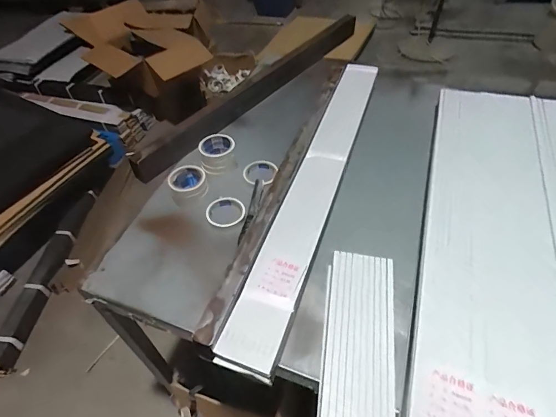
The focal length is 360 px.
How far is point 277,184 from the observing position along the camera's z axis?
825 millimetres

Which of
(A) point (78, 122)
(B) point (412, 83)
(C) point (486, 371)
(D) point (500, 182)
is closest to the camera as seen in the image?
(C) point (486, 371)

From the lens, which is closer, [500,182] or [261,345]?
[261,345]

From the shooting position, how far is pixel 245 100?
43.14 inches

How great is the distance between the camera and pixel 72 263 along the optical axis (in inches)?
62.21

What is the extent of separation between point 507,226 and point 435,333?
295mm

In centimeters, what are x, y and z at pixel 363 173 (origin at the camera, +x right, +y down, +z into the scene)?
(21.6, -9.0, 94.2)

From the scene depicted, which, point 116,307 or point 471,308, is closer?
point 471,308

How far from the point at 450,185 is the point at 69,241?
1673 mm

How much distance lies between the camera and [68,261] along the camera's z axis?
1.57 m

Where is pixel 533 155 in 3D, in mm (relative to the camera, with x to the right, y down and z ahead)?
(591, -122, 892)

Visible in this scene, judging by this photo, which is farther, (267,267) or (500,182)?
(500,182)

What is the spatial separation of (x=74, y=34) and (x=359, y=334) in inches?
99.13

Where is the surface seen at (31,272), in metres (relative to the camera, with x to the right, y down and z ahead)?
(-1.159, 0.302, 1.612)

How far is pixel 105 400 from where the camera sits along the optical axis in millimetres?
1305

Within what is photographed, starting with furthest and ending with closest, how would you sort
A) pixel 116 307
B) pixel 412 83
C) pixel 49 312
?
pixel 49 312, pixel 412 83, pixel 116 307

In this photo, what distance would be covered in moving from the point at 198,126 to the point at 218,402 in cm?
77.3

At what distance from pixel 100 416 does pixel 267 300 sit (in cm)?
106.2

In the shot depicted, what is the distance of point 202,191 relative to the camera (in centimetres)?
87.1

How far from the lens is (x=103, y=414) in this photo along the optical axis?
50.01 inches

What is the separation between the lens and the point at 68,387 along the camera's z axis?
51.64 inches

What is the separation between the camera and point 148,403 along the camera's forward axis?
131.7 cm

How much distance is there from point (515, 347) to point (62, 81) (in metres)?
2.45
